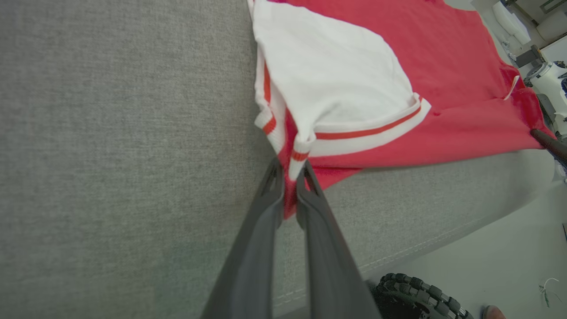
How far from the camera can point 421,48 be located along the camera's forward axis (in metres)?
0.23

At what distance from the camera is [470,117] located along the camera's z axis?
8.98 inches

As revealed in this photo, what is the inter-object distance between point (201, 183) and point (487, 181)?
1.041ft

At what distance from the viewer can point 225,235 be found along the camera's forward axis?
0.11m

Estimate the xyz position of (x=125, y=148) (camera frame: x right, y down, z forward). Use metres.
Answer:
(-0.075, -0.002, 0.101)

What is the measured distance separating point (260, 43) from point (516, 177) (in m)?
0.40

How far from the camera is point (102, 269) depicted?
90 mm

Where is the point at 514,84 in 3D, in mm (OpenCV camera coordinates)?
(363, -106, 319)

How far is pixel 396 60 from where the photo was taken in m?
0.19

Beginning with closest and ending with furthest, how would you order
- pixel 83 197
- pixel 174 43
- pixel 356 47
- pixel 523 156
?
pixel 83 197 < pixel 174 43 < pixel 356 47 < pixel 523 156

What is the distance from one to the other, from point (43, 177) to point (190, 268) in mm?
76

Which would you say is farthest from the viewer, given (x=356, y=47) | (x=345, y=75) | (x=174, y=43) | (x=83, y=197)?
(x=356, y=47)

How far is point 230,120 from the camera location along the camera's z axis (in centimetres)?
12.5

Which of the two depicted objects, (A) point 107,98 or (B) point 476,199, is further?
(B) point 476,199

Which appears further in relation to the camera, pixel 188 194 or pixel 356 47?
pixel 356 47

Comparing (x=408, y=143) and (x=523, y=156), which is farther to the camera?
(x=523, y=156)

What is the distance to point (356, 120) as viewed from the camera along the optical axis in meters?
0.14

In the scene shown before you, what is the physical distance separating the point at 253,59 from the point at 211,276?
129 millimetres

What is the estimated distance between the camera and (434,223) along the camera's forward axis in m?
0.20

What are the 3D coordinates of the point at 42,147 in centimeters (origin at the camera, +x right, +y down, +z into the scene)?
(-10.4, -0.2, 8.8)

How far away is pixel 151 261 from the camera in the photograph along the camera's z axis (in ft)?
0.32

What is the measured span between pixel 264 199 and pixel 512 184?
1.273 ft

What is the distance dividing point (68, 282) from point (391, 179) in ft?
0.66
